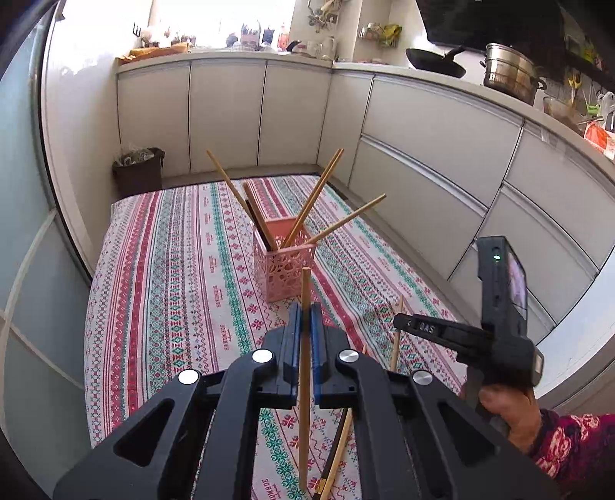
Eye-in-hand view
Estimate the extra distance from the camera to the surface at <485, 103> compared with the surface at <298, 249>.
approx. 16.8 centimeters
Can you tell how far the surface at <450, 360> is from the camera?
approx. 29.6 centimeters
Which is the more faraway one, the surface at <291, 254> or the surface at <409, 209>?
the surface at <409, 209>
What is the depth value of the surface at <458, 208>?
approx. 68.8 centimeters
So how far away from us is the surface at <146, 273> in this picture?
approx. 34.0 centimeters
